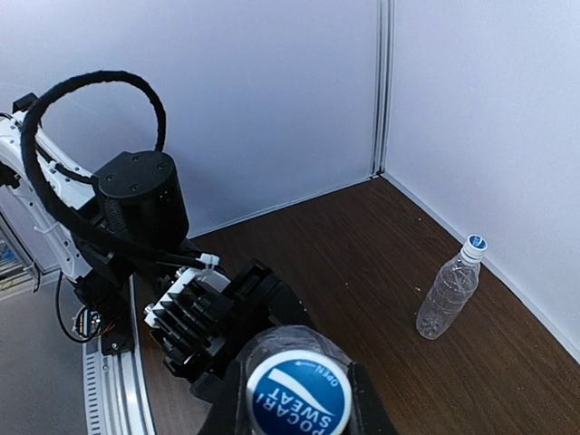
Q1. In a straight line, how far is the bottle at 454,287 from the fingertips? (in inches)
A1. 14.0 inches

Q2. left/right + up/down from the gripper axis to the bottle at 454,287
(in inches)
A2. Right: 8.5 inches, down: 6.0 inches

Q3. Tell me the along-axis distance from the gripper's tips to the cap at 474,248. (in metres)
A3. 0.233 metres

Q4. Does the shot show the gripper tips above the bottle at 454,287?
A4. No

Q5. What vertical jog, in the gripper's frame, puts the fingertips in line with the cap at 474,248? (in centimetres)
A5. Down: 8.7 centimetres

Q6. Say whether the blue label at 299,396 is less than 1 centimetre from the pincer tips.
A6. No

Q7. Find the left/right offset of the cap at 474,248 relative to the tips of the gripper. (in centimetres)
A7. Right: 22.4 centimetres

